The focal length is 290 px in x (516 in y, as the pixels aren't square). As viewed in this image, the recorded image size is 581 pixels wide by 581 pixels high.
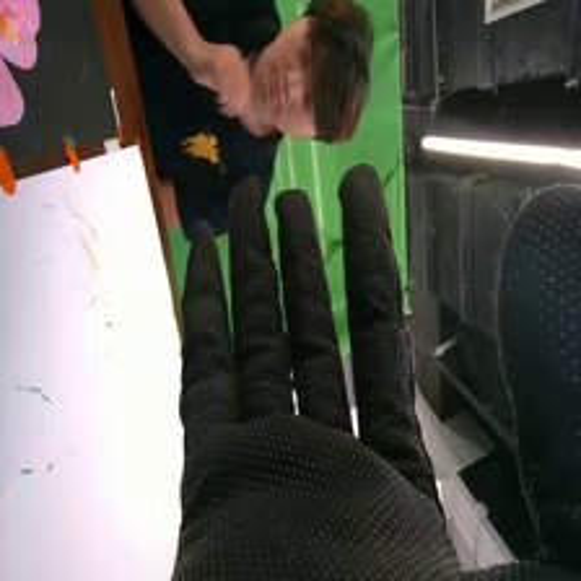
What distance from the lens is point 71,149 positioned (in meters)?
0.253

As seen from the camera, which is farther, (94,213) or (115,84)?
(115,84)

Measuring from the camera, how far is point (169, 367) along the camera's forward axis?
43.0 cm

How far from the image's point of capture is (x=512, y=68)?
1.600 meters

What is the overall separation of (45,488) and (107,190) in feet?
0.635

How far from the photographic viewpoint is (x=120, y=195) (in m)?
0.343

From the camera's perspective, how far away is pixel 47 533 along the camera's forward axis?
0.553 ft

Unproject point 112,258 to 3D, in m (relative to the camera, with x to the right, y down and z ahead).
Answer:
(-0.186, -0.018, 0.301)

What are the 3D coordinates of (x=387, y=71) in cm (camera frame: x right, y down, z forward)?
(44.2, -57.3, 136.6)

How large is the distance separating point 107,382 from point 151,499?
0.092m

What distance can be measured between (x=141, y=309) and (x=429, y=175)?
2.342 meters

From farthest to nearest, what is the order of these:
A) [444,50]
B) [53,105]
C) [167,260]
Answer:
[444,50] → [167,260] → [53,105]

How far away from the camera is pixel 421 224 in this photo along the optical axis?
95.29 inches

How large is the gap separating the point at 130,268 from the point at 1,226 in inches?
6.79

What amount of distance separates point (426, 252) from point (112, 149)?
8.054 ft

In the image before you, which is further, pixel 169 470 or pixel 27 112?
pixel 169 470

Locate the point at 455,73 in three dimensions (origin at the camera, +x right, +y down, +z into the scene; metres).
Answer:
(1.088, -0.812, 1.953)

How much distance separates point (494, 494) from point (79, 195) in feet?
8.084

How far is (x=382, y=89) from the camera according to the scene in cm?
137.9

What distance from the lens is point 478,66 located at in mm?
1785

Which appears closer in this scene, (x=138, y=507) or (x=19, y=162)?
(x=19, y=162)

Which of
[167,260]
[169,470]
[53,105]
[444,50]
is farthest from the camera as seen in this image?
[444,50]

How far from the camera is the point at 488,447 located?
2165 millimetres
